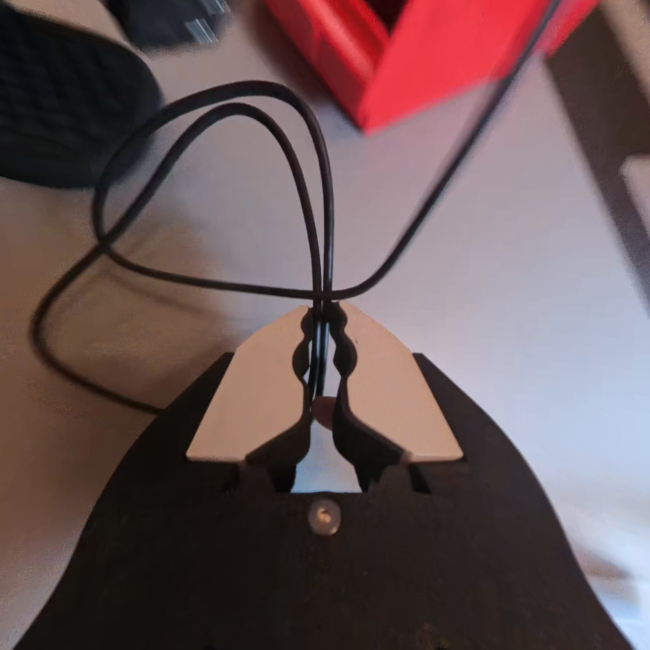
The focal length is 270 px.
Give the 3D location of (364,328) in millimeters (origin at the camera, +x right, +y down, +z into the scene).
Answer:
(16, 1, 108)

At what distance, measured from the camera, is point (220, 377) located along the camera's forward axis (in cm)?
8.5

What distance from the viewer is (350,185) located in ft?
0.751

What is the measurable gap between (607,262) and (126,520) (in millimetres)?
369

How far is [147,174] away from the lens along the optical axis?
8.06 inches

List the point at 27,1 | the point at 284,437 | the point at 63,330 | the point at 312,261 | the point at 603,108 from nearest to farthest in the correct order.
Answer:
the point at 284,437 → the point at 312,261 → the point at 63,330 → the point at 27,1 → the point at 603,108

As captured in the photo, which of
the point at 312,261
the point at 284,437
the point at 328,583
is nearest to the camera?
the point at 328,583

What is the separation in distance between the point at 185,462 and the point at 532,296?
0.893ft

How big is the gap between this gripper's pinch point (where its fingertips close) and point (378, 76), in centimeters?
16.6

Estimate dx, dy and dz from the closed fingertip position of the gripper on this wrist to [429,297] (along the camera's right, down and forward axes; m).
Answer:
(0.083, -0.013, 0.072)

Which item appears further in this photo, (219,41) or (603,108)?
(603,108)

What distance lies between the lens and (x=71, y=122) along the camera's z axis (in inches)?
7.24

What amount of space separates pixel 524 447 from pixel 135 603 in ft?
0.788

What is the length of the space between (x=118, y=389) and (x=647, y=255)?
0.456 meters

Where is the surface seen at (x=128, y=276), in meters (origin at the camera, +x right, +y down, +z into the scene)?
(-0.134, -0.033, 0.186)

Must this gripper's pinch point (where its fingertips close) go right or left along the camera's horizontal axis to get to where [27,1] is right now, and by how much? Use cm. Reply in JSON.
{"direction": "left", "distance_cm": 24.0}

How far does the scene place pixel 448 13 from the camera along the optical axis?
166 millimetres

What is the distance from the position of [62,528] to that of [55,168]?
0.721ft

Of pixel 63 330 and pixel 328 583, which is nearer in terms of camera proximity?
pixel 328 583

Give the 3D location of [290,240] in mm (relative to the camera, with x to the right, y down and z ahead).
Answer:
(-27, -65, 210)

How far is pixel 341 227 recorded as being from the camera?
0.718 ft

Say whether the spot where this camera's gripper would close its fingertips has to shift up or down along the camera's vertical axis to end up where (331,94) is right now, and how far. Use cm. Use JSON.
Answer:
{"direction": "up", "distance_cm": 19.9}

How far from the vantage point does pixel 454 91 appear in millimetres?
257

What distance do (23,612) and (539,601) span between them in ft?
0.769

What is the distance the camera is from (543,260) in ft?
0.788

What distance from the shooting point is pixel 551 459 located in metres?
0.200

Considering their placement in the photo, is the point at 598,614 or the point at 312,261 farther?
the point at 312,261
